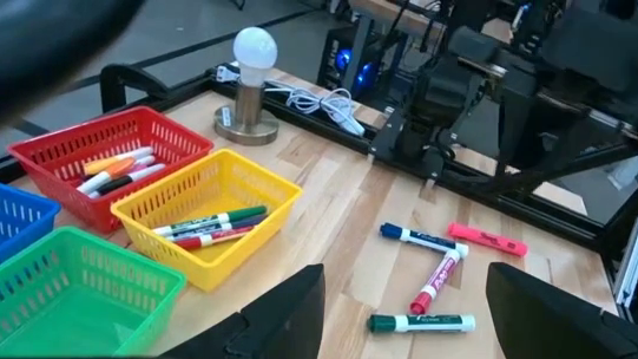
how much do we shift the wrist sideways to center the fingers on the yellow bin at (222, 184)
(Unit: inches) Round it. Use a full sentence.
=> The left/right displacement of the yellow bin at (222, 184) relative to the tool tip is 8 inches left.
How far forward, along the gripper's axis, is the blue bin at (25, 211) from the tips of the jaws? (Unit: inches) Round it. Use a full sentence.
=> The along-axis distance from the fingertips to the blue bin at (25, 211) works out to 8 inches.
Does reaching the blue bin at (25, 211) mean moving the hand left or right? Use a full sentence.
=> Horizontally, the blue bin at (25, 211) is offset from the gripper to the left.
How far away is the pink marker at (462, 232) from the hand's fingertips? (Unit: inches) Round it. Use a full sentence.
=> From the fingertips, the distance to the pink marker at (462, 232) comes to 18 inches.
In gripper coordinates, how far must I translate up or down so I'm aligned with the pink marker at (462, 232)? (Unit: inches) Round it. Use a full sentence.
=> The up/down move of the end effector in its own frame that lines it up with the pink marker at (462, 232) is 6 inches down.
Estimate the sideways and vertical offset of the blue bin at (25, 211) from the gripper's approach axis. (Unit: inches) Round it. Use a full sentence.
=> The in-plane displacement from the gripper axis to the blue bin at (25, 211) amounts to 12 inches left and 2 inches down.
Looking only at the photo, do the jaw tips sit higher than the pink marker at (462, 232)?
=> No.
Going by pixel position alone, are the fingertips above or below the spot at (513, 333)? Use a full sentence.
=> The fingertips appear above the spot at (513, 333) in the frame.
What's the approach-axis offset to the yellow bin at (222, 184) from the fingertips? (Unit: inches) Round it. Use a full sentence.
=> The along-axis distance from the fingertips to the yellow bin at (222, 184) works out to 14 inches.
